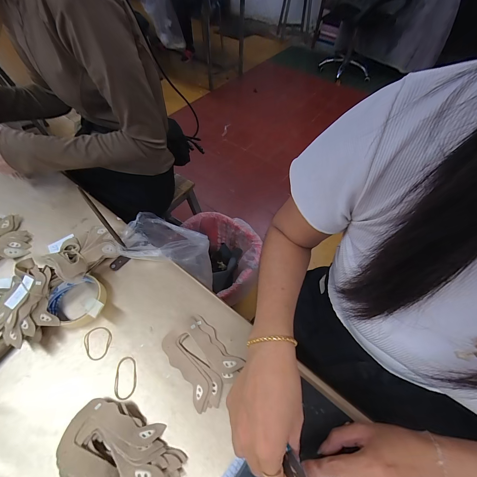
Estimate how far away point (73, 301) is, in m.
0.399
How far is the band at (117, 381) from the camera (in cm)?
36.2
